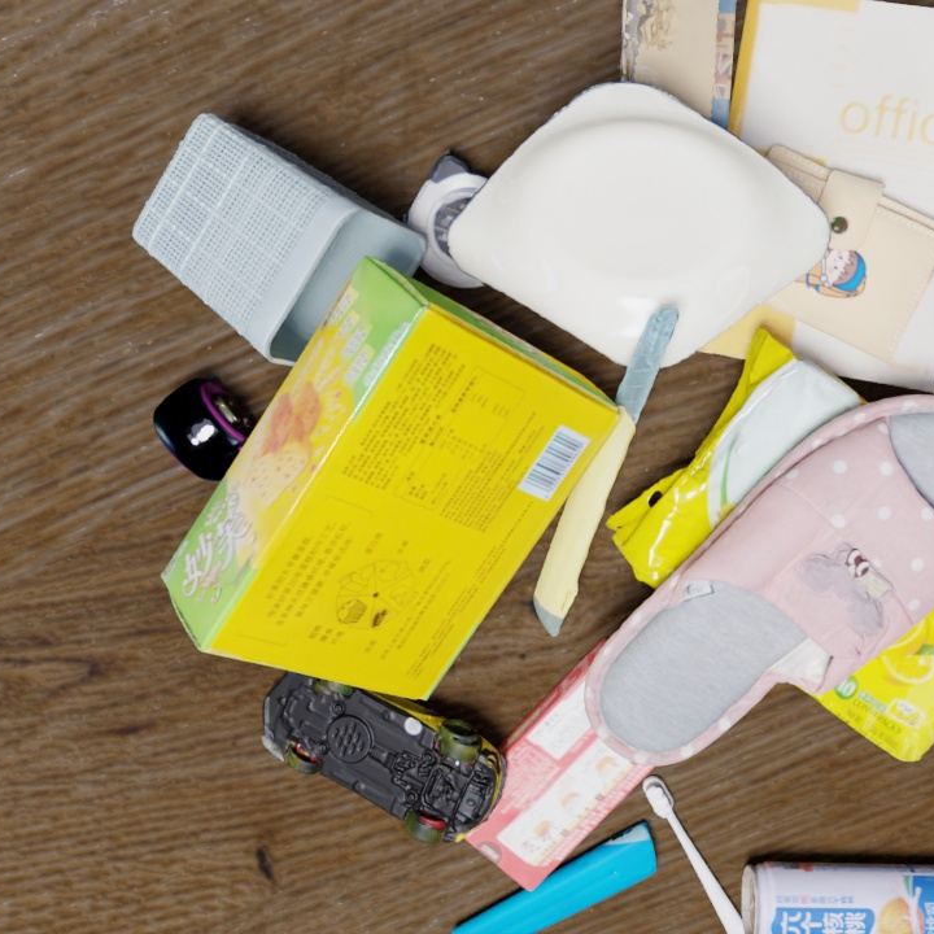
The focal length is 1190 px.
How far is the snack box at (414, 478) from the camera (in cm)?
64.2
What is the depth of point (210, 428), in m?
0.656
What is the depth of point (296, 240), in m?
0.583
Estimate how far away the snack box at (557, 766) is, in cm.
74.4
